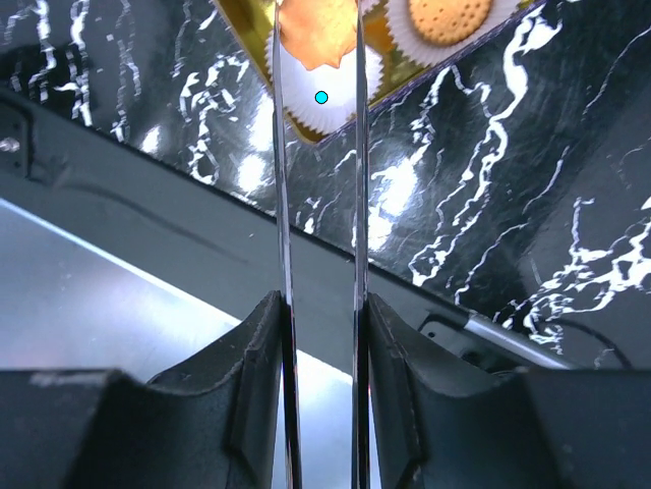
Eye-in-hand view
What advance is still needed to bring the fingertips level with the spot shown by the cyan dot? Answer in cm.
17.5 centimeters
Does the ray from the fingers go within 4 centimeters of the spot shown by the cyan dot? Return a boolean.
True
